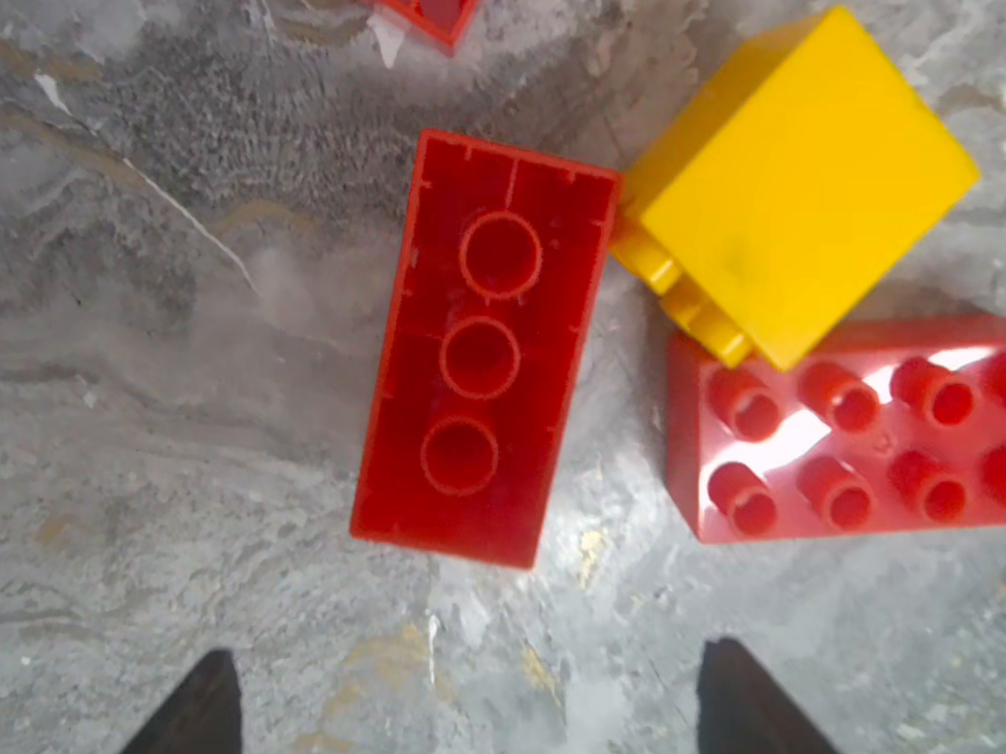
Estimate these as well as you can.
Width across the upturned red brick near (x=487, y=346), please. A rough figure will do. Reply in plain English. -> Just about 32mm.
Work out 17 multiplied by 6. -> 102
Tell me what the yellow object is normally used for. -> It is a toy building brick, used for snapping together with others to build things.
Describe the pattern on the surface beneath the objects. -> Grey marbled pattern with pale veins
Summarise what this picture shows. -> Red and yellow toy building bricks lie on a grey, marble-like surface, with two dark gripper tips at the bottom edge.
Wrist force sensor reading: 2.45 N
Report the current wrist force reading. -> 2.45 N
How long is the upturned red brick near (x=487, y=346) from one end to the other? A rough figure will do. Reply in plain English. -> About 63mm, I think.
